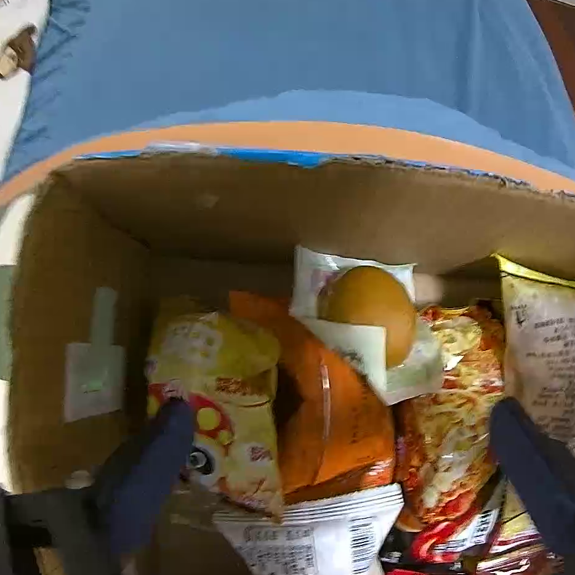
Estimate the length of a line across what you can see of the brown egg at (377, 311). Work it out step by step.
True size ≈ 3.9 cm
Edges: (334, 279), (413, 339)
Apparent size = √((413 - 334)² + (339 - 279)²) = 99 px
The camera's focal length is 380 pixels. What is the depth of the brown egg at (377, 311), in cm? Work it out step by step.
Depth = focal length · true size / apparent size = 380 · 3.9 / 99 = 15.0 cm
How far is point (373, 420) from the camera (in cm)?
15.9
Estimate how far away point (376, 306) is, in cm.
14.4
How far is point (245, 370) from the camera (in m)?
0.13
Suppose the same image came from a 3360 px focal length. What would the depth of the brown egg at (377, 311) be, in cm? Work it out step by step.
Depth = focal length · true size / apparent size = 3360 · 3.9 / 99 = 132.4 cm
